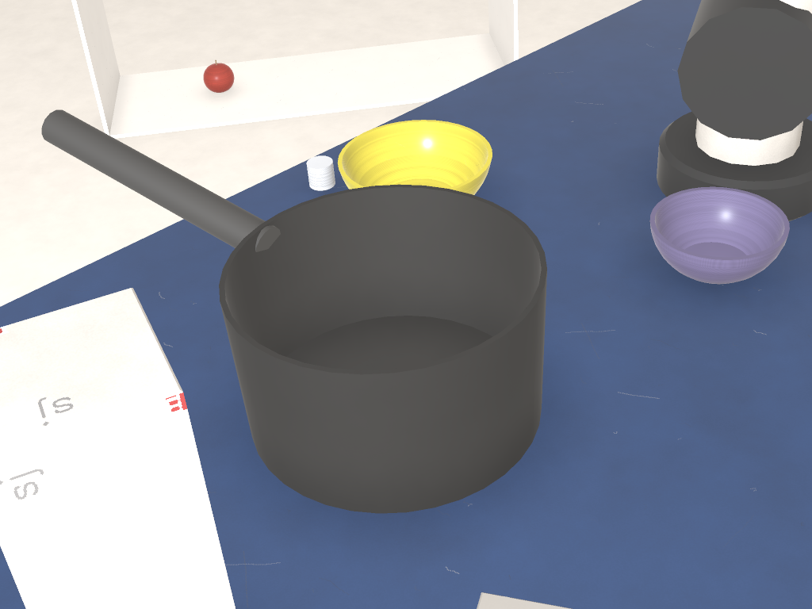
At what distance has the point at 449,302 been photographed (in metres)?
0.698

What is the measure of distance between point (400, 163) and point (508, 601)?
45.2 cm

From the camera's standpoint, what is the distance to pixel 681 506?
57.6 centimetres

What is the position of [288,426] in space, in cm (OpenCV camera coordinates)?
(-5.8, 6.0, 56.9)

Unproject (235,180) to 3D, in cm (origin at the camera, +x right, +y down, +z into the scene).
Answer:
(-31.6, -22.9, 211.7)

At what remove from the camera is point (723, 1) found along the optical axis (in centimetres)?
71.8

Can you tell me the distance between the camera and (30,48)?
2.677 metres

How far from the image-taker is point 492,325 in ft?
2.249

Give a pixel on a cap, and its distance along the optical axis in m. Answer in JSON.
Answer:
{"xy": [320, 173], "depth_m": 0.840}

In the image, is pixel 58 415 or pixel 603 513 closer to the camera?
pixel 58 415

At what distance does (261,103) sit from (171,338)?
66.72 inches

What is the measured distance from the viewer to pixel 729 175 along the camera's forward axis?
0.761m

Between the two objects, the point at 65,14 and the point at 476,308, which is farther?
the point at 65,14

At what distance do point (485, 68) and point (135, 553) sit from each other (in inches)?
83.10

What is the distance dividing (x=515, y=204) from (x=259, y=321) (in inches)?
9.56

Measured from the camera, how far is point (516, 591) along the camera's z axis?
540 mm

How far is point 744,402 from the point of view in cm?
63.4
